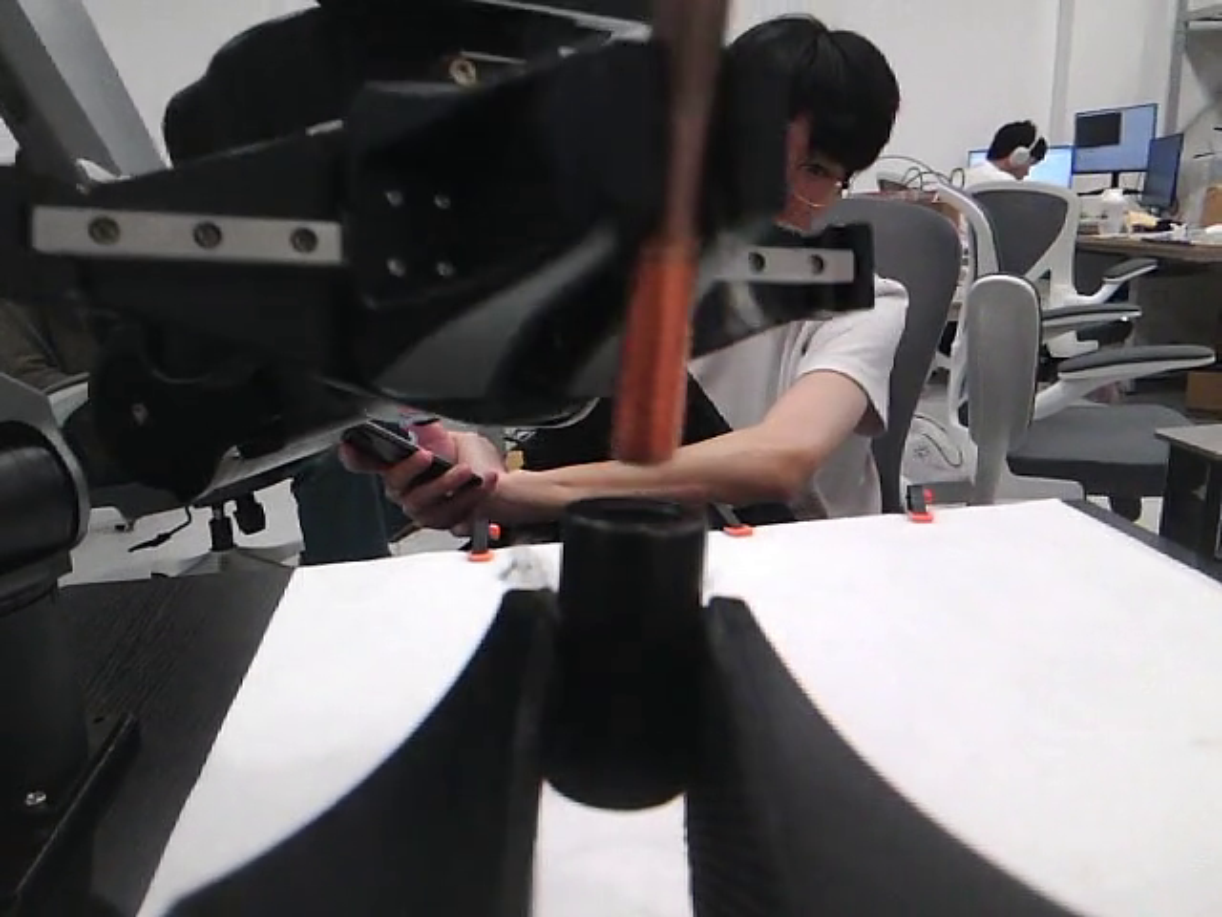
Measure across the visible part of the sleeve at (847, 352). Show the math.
Actual size ≈ 9.3 cm
Endpoints: (803, 344), (893, 361)
Size in the image = √((893 − 803)² + (361 − 344)²) = 92 px
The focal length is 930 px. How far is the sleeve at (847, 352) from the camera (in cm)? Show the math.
Depth = focal length × actual size ÷ size in the image = 930 × 9.3 ÷ 92 = 94.0 cm
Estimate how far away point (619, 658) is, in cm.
10.2
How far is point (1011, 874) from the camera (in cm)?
35.5
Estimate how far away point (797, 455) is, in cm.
84.1
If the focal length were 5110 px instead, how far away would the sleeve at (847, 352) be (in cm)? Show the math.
Depth = focal length × actual size ÷ size in the image = 5110 × 9.3 ÷ 92 = 516.6 cm
